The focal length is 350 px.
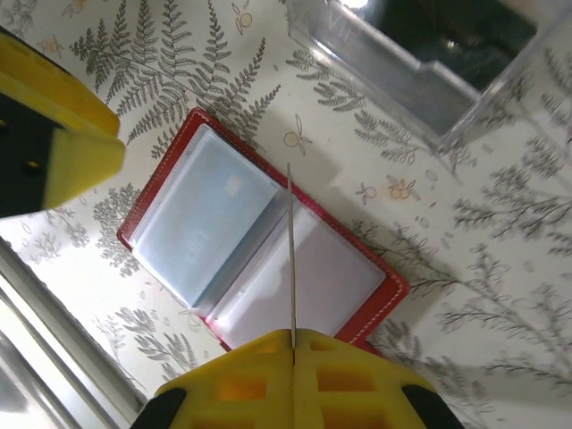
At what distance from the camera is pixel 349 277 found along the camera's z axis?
0.596ft

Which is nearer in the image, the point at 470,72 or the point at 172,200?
the point at 470,72

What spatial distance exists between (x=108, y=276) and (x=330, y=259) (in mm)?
162

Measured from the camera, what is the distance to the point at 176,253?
0.210m

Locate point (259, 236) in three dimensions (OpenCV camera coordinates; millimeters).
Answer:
(-16, 12, 194)

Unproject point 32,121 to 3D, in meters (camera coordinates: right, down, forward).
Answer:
(-0.088, -0.032, 0.118)

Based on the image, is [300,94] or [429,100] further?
[300,94]

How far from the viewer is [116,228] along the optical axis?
239mm

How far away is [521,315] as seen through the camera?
0.164 meters

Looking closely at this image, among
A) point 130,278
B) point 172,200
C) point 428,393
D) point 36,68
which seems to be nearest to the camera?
point 428,393

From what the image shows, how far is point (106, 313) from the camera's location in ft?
0.813

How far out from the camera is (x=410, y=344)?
182mm

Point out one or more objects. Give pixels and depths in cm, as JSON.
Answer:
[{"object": "card", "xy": [290, 250], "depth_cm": 18.5}]

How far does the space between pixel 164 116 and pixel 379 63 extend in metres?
0.133

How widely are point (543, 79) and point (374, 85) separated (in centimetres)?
7.4

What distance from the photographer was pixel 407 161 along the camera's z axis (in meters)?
0.175

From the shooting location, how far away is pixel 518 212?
16.1cm

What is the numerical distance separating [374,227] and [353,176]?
1.14 inches
